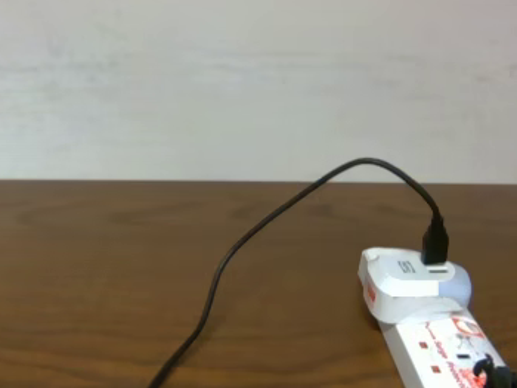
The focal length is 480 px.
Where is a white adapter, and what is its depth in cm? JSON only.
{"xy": [418, 294], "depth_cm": 32.4}
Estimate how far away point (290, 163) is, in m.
0.600
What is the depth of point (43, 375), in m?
0.330
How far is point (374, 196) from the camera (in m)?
0.576
